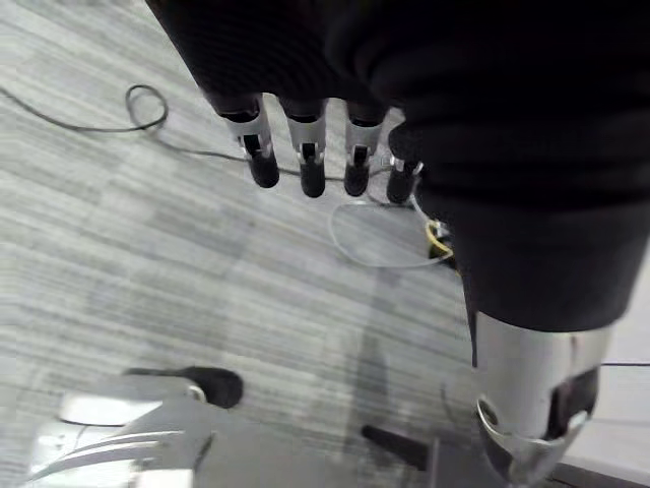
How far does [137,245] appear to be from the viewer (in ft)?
1.818

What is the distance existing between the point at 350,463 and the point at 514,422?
0.646 meters

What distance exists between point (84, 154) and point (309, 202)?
0.438m

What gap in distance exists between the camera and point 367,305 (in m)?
0.729

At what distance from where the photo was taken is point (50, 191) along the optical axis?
51.8cm

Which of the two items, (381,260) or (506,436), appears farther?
(381,260)

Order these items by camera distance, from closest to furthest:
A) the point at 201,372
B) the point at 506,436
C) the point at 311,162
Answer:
the point at 506,436
the point at 311,162
the point at 201,372

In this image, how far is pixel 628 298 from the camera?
6.2 centimetres

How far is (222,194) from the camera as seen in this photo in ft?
2.119

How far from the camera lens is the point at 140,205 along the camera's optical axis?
57.2 cm

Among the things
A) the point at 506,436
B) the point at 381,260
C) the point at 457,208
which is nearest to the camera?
the point at 457,208

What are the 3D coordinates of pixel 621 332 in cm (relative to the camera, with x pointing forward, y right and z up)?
(66.6, 63.2, -17.5)

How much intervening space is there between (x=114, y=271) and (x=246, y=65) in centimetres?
58.0

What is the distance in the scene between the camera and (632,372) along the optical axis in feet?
2.040

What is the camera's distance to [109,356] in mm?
494

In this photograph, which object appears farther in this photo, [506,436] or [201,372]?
[201,372]

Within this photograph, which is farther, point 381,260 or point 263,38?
point 381,260

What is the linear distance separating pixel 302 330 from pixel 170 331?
24.8 cm

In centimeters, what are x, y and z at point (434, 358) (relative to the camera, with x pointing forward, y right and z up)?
(77.3, 25.4, -26.6)

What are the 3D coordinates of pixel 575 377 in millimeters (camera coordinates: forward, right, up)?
(72, 57, -29)

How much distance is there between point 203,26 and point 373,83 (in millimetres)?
41

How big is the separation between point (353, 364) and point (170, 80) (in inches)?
28.94

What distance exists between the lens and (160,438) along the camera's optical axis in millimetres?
162
